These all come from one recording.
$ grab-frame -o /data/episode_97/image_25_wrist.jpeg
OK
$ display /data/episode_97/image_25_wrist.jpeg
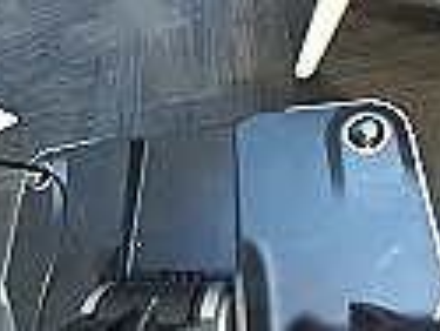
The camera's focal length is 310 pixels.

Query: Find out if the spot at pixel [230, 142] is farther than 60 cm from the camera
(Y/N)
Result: N
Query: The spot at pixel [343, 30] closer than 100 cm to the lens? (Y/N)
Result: Y
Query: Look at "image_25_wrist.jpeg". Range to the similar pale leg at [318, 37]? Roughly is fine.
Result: 60 cm
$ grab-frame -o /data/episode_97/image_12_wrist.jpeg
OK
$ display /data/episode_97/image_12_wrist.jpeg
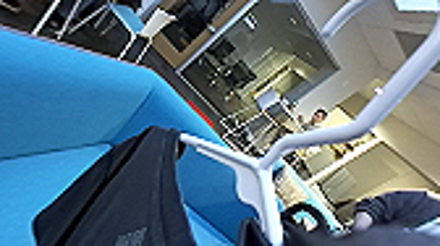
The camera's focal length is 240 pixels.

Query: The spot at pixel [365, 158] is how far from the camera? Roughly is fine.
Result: 423 cm
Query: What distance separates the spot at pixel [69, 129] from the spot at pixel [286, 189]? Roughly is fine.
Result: 159 cm
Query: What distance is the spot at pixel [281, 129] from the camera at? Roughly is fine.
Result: 356 cm
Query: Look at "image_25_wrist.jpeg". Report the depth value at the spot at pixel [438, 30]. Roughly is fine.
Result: 69 cm
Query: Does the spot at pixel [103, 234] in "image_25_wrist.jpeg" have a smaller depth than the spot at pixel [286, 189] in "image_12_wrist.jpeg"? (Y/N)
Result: Y
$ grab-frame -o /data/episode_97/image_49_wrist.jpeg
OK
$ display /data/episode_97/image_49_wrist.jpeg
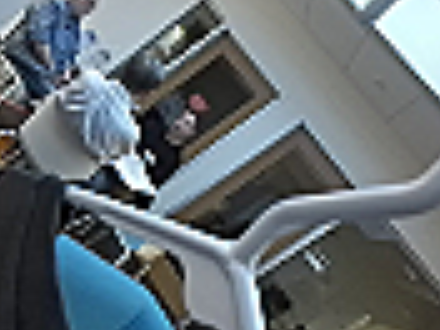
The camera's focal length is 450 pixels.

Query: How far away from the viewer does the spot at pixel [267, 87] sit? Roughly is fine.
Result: 448 cm
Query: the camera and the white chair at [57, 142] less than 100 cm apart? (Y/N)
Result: N
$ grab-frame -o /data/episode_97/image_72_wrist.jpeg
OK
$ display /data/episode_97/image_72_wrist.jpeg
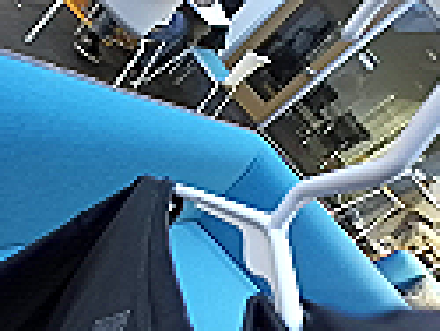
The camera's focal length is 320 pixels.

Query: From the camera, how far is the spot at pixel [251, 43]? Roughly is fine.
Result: 375 cm
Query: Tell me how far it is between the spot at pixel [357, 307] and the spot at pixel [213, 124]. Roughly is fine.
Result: 77 cm
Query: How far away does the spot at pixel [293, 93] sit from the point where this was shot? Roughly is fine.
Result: 377 cm
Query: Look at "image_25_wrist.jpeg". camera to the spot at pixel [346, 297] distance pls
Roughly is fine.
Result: 37 cm
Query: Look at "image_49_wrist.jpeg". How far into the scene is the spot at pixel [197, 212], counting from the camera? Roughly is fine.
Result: 441 cm
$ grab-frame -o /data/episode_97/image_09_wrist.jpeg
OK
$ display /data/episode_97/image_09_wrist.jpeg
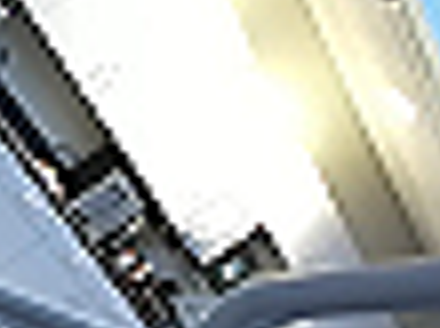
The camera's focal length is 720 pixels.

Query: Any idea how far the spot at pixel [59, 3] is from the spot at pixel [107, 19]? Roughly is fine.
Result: 27 cm
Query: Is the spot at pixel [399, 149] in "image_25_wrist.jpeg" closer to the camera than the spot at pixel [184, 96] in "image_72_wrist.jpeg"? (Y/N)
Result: Y
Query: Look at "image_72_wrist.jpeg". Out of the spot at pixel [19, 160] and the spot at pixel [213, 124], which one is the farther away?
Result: the spot at pixel [213, 124]
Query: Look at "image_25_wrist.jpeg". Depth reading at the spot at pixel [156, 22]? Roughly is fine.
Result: 90 cm
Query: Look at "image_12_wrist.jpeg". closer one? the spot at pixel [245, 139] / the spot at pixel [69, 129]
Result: the spot at pixel [69, 129]
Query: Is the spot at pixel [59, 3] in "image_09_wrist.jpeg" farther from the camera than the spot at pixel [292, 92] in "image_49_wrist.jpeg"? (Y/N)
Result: N
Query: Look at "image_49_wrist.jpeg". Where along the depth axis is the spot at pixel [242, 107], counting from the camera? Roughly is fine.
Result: 446 cm
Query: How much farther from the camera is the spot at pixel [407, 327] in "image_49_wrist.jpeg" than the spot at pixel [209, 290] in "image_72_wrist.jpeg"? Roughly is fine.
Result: 335 cm
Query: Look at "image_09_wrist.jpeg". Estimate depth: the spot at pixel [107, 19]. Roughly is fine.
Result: 383 cm
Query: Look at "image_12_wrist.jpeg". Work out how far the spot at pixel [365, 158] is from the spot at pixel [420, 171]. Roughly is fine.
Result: 79 cm
